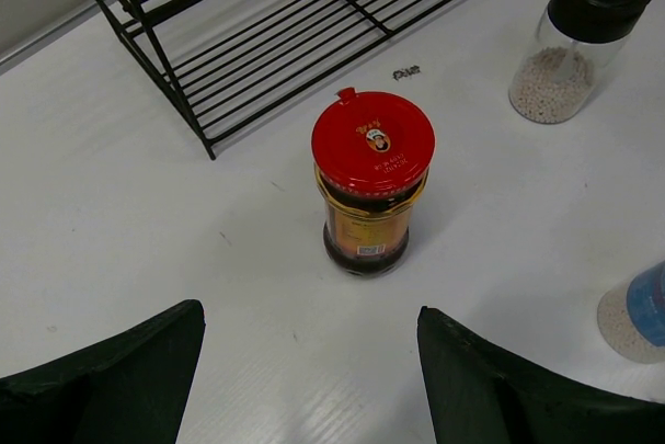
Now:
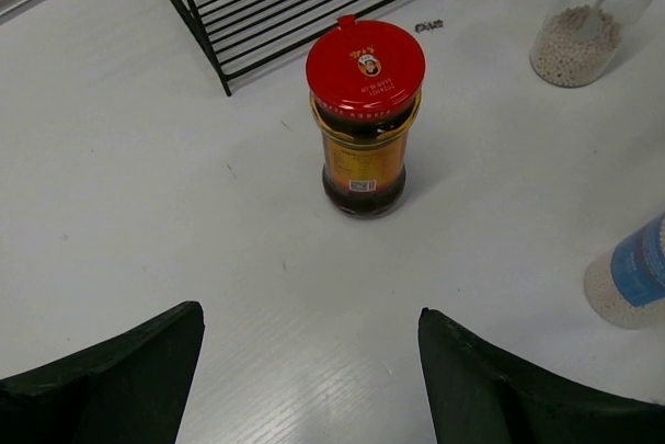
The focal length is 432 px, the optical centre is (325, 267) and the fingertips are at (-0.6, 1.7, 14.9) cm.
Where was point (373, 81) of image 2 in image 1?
[385, 157]
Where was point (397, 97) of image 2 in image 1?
[410, 172]
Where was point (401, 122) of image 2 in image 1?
[412, 193]
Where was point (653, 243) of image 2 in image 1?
out of view
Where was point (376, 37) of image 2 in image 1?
[381, 110]
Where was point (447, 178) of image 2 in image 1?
[448, 226]
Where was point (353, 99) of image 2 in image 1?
[364, 176]
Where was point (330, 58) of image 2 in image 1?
[335, 134]
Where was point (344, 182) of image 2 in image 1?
[352, 248]
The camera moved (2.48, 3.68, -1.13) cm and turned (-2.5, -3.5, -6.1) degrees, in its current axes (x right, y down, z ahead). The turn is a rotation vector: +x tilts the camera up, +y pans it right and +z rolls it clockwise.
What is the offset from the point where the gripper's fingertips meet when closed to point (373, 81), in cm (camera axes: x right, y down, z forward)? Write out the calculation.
In image 1: (385, 157)
Lens distortion: small
With the camera's turn undone = (385, 157) rotated by (2.5, 3.5, 6.1) degrees = (426, 144)
Parallax in y = 144 - 81 = 63 px
Pixels from centre = 144 - 267 = -123 px
Depth = (focal length * move down - pixels from centre * move ahead) / parallax = (432 * 3.68 - (-123) * (-1.13)) / 63 = (1589.76 - 138.99) / 63 = 1450.77 / 63 = 23.0 cm
Right of the camera = (x - centre x) * depth / focal length = (373 - 325) * 23.0 / 432 = 2.6 cm
Down from the camera = (y - centre y) * depth / focal length = (81 - 267) * 23.0 / 432 = -9.9 cm
From the fingertips = (right, down, depth) - fingertips = (2.6, -9.9, 23.0) - (-0.6, 1.7, 14.9) = (3.2, -11.6, 8.1) cm
Between the fingers? no
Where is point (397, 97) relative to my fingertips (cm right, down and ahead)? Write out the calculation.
In image 1: (410, 172)
Lens distortion: small
With the camera's turn undone = (410, 172) rotated by (2.5, 3.5, 6.1) degrees = (450, 162)
Parallax in y = 162 - 97 = 65 px
Pixels from centre = 162 - 267 = -105 px
Depth = (focal length * move down - pixels from centre * move ahead) / parallax = (432 * 3.68 - (-105) * (-1.13)) / 65 = (1589.76 - 118.65) / 65 = 1471.11 / 65 = 22.6 cm
Right of the camera = (x - centre x) * depth / focal length = (397 - 325) * 22.6 / 432 = 3.8 cm
Down from the camera = (y - centre y) * depth / focal length = (97 - 267) * 22.6 / 432 = -8.9 cm
From the fingertips = (right, down, depth) - fingertips = (3.8, -8.9, 22.6) - (-0.6, 1.7, 14.9) = (4.4, -10.6, 7.7) cm
Between the fingers? no
